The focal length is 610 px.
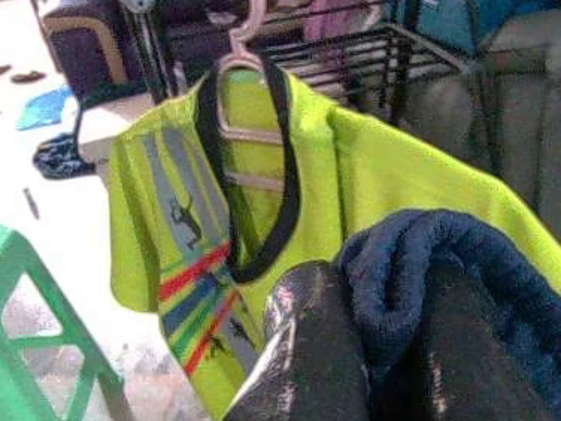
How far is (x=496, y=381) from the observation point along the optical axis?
0.061 metres

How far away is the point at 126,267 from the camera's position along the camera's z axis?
60.5cm

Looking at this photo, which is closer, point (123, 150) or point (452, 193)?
point (452, 193)

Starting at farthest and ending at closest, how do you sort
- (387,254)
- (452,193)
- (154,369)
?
(154,369) → (452,193) → (387,254)

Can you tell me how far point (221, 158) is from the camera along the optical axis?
481 millimetres

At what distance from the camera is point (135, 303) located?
2.037 ft

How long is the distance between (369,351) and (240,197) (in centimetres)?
42.3

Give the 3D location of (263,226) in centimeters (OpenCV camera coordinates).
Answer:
(-1.3, 1.3, 48.0)

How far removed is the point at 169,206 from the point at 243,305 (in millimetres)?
109

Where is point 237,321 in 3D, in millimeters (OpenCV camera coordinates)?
(-39, 105, 569)

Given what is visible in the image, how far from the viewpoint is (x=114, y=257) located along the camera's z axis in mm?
605

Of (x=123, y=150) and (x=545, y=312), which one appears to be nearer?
(x=545, y=312)

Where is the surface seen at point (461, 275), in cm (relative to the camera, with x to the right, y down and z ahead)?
(2.5, 0.9, 8.3)

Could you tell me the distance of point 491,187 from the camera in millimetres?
356

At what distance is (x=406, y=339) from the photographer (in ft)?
0.228

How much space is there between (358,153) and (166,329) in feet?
1.041

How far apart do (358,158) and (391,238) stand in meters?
0.322

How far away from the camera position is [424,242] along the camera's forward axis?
0.081 meters

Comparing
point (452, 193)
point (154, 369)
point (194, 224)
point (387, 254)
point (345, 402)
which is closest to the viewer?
point (345, 402)

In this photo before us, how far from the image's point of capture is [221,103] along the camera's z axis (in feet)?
1.507

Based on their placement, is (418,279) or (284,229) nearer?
(418,279)

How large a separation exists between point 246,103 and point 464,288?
384 mm
